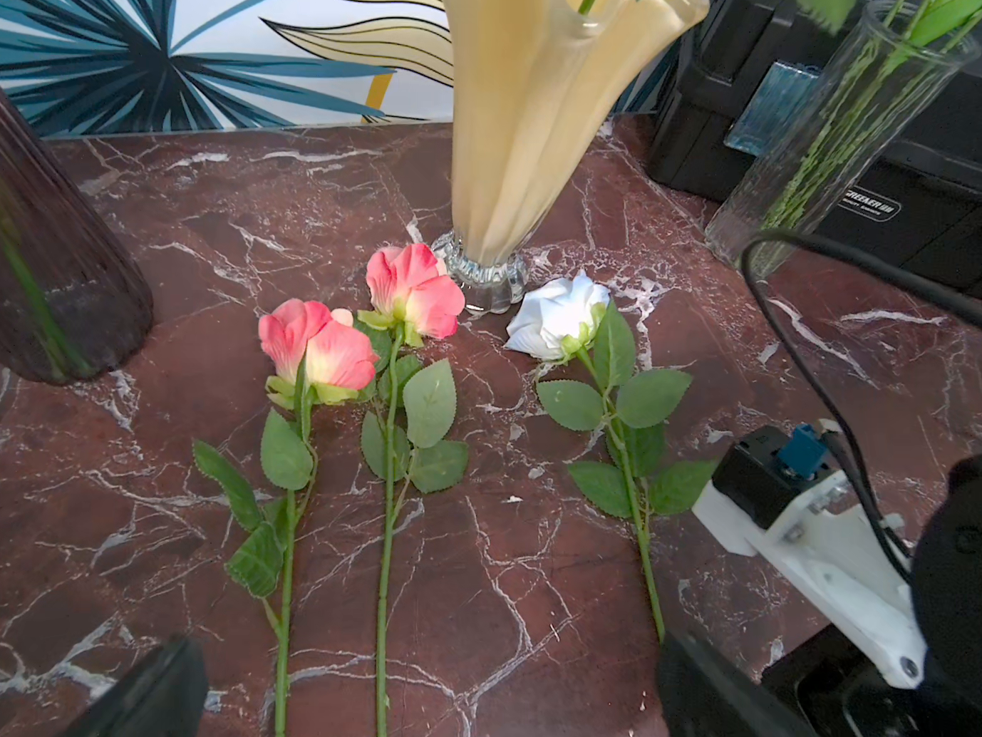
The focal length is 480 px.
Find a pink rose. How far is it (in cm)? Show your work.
Position in the image: (419, 298)
Edges: (371, 289), (464, 299)
Apparent size = sqrt((464 - 371)^2 + (299 - 289)^2) = 94 px
Actual size ≈ 7.2 cm
Depth = focal length * actual size / apparent size = 480 * 7.2 / 94 = 36.8 cm
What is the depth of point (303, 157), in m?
0.484
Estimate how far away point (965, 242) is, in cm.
47.3
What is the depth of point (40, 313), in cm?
28.3
